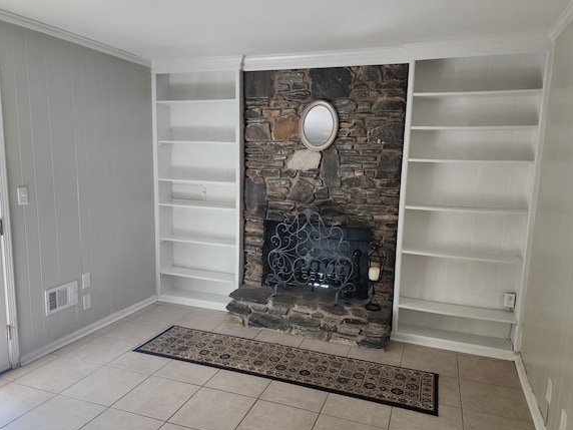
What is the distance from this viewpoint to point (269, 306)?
3.68m

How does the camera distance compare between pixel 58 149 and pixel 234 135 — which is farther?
pixel 234 135

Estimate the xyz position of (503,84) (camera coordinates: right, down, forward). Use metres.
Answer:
(1.70, -1.02, 3.31)

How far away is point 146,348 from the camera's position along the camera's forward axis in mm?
3305

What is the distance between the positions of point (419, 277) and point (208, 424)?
2.17 meters

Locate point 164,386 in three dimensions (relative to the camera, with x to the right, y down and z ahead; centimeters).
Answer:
(-81, 114, 277)

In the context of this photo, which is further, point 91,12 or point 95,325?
point 95,325

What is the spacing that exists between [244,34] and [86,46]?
4.18 feet

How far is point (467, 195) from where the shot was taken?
3479mm

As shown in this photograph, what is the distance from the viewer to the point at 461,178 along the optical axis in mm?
3486

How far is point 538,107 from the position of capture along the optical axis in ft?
10.4

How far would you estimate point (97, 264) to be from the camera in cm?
359

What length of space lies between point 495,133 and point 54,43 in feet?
11.2

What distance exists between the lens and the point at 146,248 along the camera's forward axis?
419cm

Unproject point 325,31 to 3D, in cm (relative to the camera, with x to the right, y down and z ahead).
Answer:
(27, -130, 300)

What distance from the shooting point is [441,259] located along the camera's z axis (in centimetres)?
361

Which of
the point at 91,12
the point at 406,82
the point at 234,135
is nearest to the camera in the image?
the point at 91,12

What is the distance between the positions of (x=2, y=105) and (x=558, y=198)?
3.50 m

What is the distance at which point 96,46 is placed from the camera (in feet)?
11.1

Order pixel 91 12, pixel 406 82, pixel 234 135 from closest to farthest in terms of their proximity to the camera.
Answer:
1. pixel 91 12
2. pixel 406 82
3. pixel 234 135

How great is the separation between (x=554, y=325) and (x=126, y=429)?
2430mm

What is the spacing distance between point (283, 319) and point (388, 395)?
1179mm

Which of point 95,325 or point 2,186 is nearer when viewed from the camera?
point 2,186
